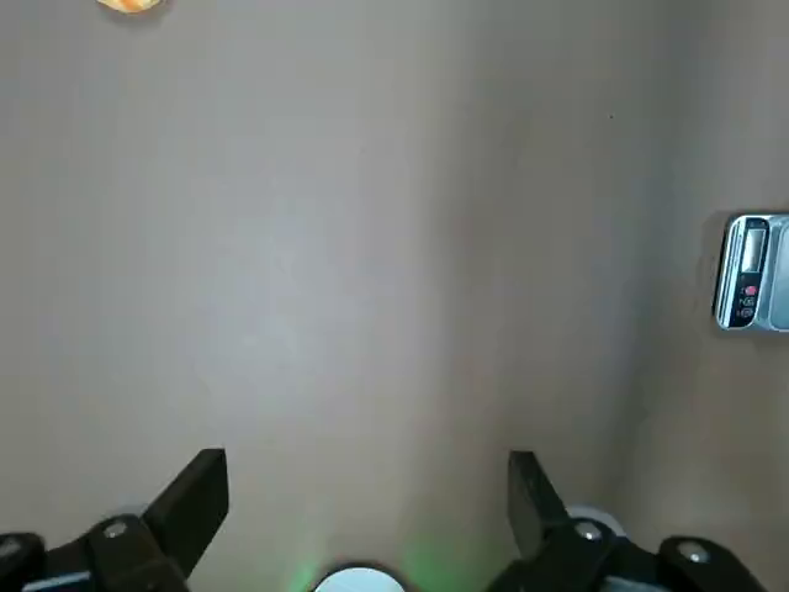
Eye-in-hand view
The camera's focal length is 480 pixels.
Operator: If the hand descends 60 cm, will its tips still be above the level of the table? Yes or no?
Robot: No.
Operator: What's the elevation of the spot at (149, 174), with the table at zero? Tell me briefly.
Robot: The spot at (149, 174) is 0.0 cm above the table.
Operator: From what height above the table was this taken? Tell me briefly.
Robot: The lens's height over the table is 59.9 cm.
